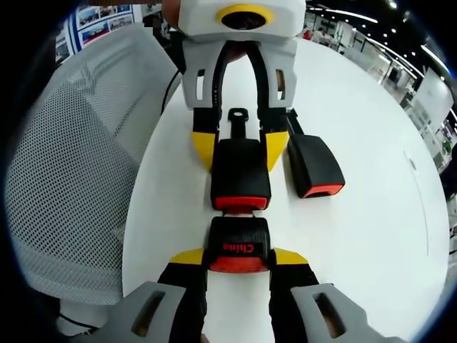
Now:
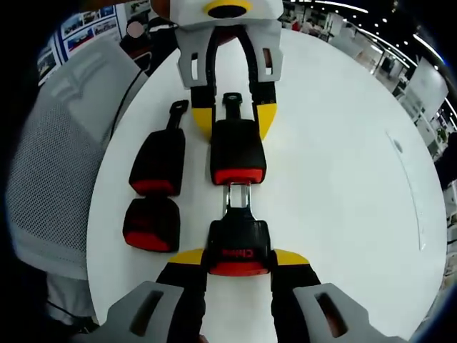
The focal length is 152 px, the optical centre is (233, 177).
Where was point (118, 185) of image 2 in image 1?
[171, 193]
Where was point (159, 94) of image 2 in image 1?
hidden
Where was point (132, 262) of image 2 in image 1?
hidden
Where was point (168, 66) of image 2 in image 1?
hidden
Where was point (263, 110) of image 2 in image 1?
moved
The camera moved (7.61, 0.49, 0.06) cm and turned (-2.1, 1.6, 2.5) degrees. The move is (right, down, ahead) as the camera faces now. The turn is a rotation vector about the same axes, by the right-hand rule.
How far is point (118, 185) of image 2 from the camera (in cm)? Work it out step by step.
Match in image 1: (171, 193)
Lens distortion: too large to triangulate
Depth ≈ 15.5 cm
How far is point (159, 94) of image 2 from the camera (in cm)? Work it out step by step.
Match in image 1: hidden, so can't triangulate
Depth ≈ 23.6 cm
